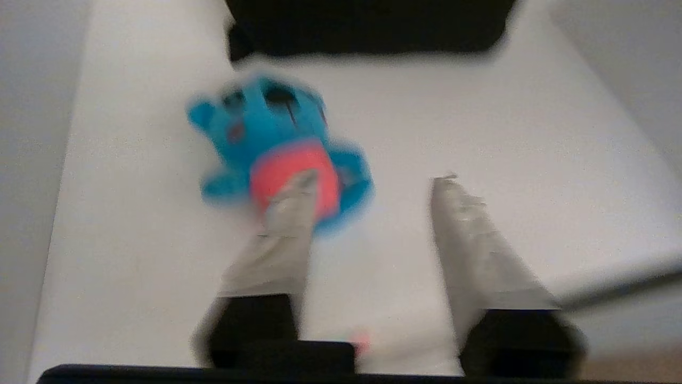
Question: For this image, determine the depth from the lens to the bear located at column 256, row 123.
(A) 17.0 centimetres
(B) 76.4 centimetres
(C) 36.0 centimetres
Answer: C

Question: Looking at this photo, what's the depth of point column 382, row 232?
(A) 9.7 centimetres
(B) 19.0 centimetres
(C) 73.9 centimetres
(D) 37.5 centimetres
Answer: D

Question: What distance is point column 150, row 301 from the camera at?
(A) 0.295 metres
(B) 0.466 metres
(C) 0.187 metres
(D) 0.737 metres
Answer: A

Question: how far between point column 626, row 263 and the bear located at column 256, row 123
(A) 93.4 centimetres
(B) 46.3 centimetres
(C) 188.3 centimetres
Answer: B

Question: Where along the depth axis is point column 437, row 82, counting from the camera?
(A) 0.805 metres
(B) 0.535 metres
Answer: B

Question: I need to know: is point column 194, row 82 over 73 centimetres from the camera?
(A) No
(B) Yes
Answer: A

